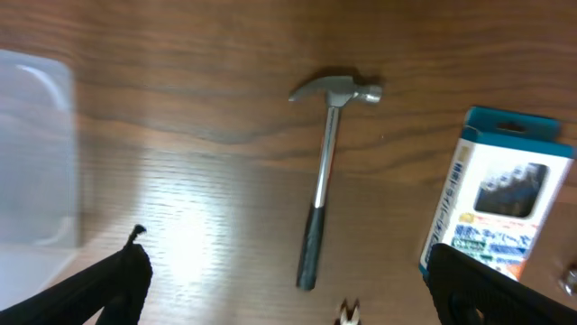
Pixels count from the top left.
1. Distance the end effector must still advance to draw even with the hammer? Report lengths in m. Number only.
0.140
2. Is the hammer located on the left relative to the gripper in this image?
No.
3. Fingertips to the box near (509, 162), what's the distance? Report lengths in m. Number only.
0.212
